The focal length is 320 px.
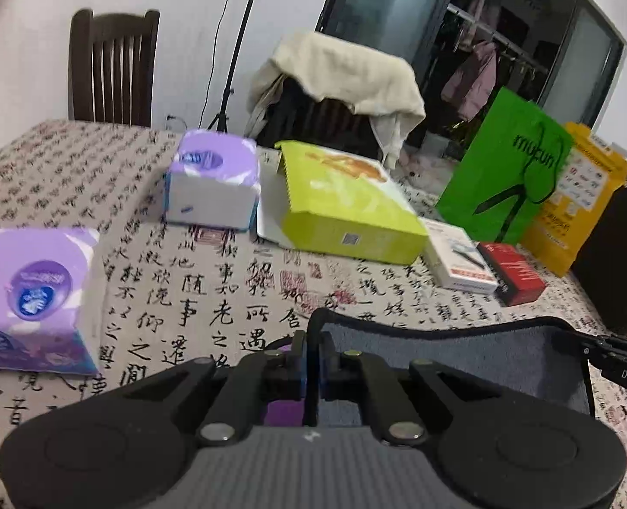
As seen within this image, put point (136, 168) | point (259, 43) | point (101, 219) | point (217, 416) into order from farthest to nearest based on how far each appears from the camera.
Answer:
point (259, 43)
point (136, 168)
point (101, 219)
point (217, 416)

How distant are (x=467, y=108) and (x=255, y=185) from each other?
2.650 m

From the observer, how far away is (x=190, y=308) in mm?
257

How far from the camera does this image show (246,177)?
0.326m

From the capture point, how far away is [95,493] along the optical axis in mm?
33

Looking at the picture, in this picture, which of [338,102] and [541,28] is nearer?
[338,102]

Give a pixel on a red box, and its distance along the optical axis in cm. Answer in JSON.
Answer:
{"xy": [515, 273], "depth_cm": 42.4}

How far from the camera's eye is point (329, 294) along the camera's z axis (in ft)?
1.068

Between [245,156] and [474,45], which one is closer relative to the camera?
[245,156]

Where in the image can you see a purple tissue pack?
(29,290)

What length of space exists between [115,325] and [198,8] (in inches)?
58.24

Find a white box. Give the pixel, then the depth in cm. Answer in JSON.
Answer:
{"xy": [462, 255], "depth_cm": 43.4}

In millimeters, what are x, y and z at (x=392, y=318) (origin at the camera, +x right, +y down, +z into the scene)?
(83, 66, 324)

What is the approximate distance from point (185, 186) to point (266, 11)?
149.6 cm

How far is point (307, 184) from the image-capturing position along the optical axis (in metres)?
0.377

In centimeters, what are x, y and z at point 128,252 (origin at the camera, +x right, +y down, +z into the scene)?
(-18.2, -0.2, 28.1)

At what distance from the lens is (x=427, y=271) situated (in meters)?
0.414

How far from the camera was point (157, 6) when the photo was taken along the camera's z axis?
28.84 inches

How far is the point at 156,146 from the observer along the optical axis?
1.532 ft

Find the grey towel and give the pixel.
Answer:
[452,354]

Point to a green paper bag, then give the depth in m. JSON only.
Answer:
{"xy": [500, 173], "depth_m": 0.472}

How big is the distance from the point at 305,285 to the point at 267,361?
0.232 m

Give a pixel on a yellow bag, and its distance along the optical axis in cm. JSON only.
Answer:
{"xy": [574, 204], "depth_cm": 50.1}
